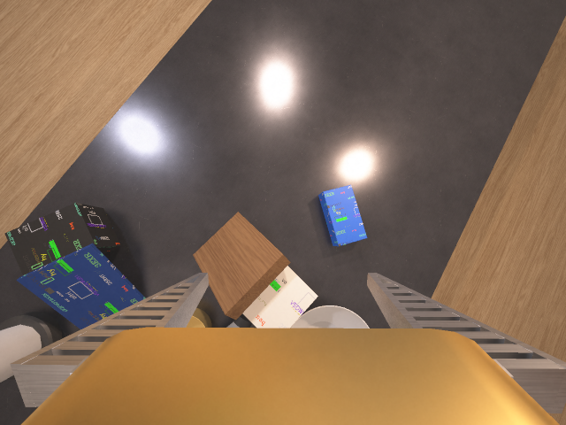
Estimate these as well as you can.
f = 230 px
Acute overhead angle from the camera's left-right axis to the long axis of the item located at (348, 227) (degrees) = 75
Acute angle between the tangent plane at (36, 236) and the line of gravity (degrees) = 90
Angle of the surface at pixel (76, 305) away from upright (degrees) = 59
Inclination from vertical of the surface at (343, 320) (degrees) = 48
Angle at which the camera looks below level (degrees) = 81
